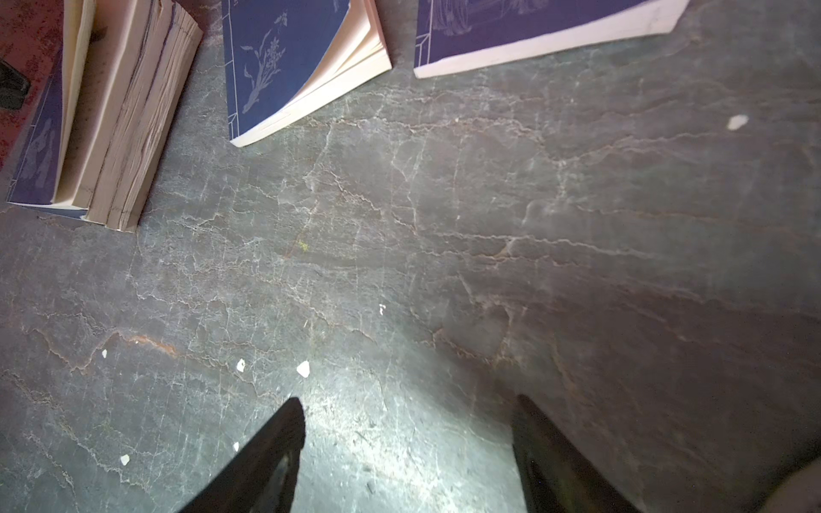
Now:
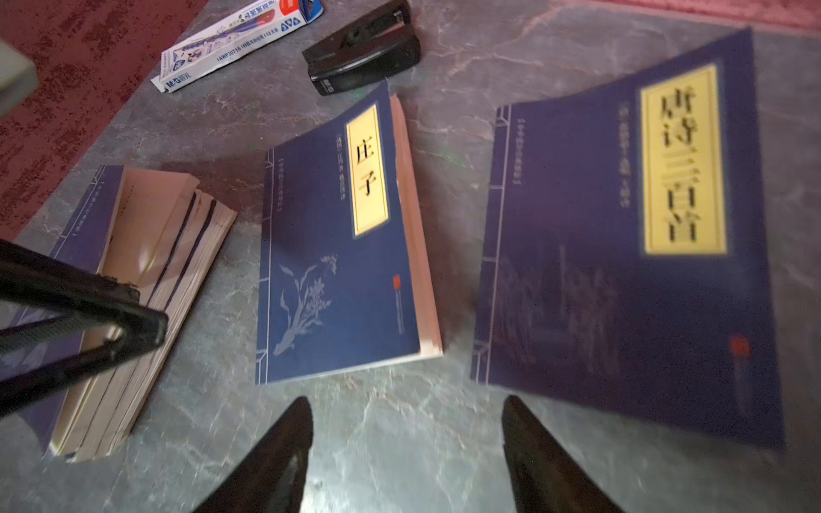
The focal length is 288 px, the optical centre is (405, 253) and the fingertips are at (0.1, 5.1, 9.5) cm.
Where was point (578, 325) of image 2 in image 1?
out of view
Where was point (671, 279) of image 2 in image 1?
out of view
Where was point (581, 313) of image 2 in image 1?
out of view
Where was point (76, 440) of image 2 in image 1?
[84, 198]
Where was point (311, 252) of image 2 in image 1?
[264, 18]
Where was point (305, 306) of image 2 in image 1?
[265, 66]
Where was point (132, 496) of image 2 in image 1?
[146, 265]
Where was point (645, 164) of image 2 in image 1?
out of view
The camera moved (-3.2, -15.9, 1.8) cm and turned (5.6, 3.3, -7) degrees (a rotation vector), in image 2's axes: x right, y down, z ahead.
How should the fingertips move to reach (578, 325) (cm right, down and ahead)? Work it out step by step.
Same point in image 1: out of view, so can't triangulate
Depth ≈ 16.5 cm
Right of the camera ≈ 9.9 cm
Down from the camera ≈ 3.8 cm
Offset = (right, down, depth) - fingertips = (9.9, 3.8, 16.5) - (0.1, 5.1, 9.5) = (9.8, -1.3, 7.0) cm
Between the fingers? no
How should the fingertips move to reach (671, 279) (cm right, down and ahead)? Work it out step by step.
Same point in image 1: out of view, so can't triangulate
Depth ≈ 15.2 cm
Right of the camera = (x - centre x) × depth / focal length = (671 - 405) × 15.2 / 288 = 14.0 cm
Down from the camera = (y - centre y) × depth / focal length = (279 - 253) × 15.2 / 288 = 1.4 cm
Offset = (right, down, depth) - fingertips = (14.0, 1.4, 15.2) - (0.1, 5.1, 9.5) = (13.9, -3.7, 5.7) cm
Between the fingers? no
